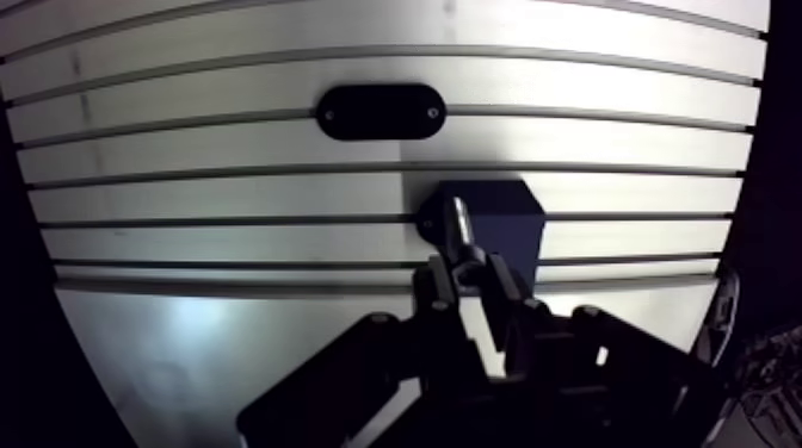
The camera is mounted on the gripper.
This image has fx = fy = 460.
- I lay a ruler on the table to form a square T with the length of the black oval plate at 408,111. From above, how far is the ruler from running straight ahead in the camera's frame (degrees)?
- approximately 0°
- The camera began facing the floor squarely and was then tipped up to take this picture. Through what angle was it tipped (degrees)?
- approximately 26°
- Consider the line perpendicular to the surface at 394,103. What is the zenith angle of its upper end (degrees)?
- approximately 3°
